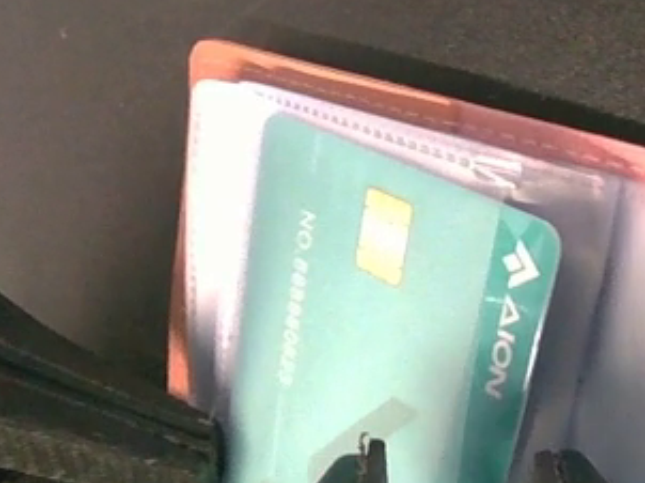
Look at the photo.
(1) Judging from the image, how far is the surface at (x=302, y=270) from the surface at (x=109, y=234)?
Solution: 8.1 centimetres.
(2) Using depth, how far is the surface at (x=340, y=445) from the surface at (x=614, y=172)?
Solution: 5.5 centimetres.
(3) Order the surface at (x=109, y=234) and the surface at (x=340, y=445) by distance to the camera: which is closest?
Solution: The surface at (x=340, y=445).
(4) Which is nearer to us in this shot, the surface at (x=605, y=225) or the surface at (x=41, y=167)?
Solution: The surface at (x=605, y=225).
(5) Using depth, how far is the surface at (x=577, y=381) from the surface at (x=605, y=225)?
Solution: 1.9 centimetres.
